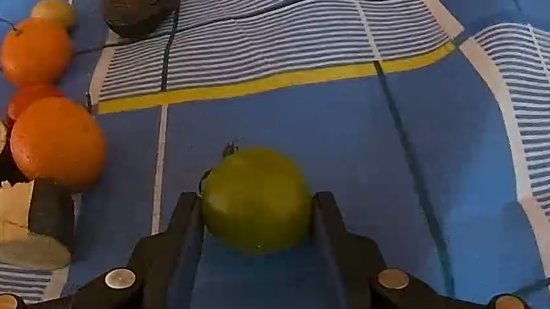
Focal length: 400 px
How wide does the hand have to open to take the green fruit at <257, 200>?
roughly 3.3 cm
Looking at this photo, what's the depth of the big orange at <58, 142>?
roughly 12.9 cm
Let me check the distance from the green fruit at <257, 200> to the blue checked cloth at <490, 99>.
roughly 9.3 cm
